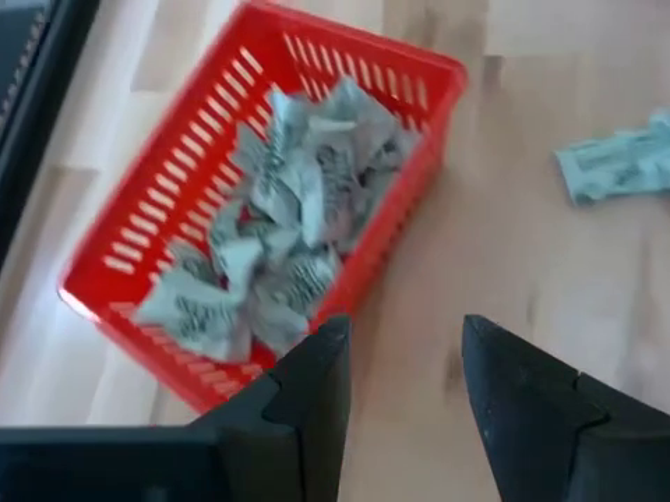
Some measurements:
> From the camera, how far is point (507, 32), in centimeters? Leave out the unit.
21.9
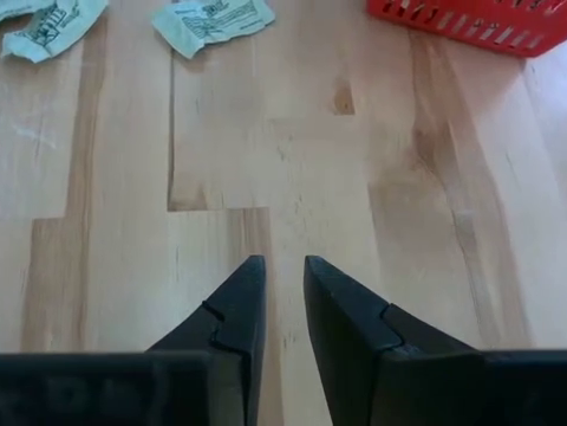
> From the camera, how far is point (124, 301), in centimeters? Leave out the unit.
14.7
